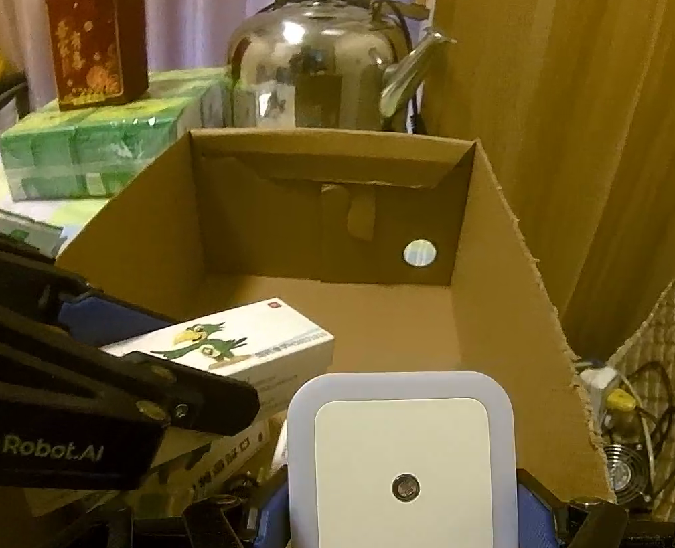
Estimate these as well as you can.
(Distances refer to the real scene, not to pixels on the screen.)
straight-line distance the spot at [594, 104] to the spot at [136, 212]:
60.7cm.
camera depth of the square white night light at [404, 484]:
11.7cm.
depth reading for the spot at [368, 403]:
12.4cm.
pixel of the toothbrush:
Toothbrush not found.
